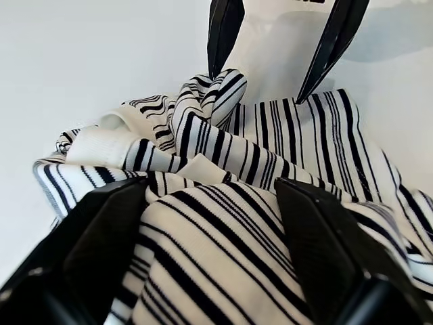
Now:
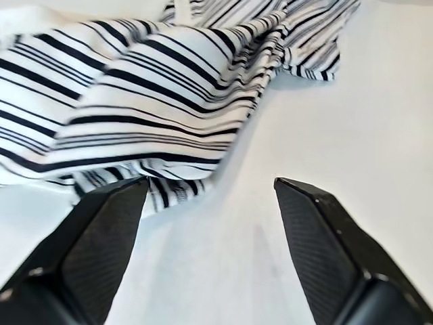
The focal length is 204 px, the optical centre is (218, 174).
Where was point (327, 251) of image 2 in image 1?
on the gripper
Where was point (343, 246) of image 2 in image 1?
on the gripper
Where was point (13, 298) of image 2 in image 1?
on the gripper
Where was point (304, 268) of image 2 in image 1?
on the gripper
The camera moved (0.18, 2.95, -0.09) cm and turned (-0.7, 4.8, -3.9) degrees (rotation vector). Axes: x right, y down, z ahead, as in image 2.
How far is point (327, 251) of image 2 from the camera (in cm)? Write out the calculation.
Same point in image 1: it moves with the camera, so can't triangulate
Estimated depth ≈ 5.9 cm
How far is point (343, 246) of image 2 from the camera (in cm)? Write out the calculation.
Same point in image 1: it moves with the camera, so can't triangulate
Estimated depth ≈ 5.4 cm
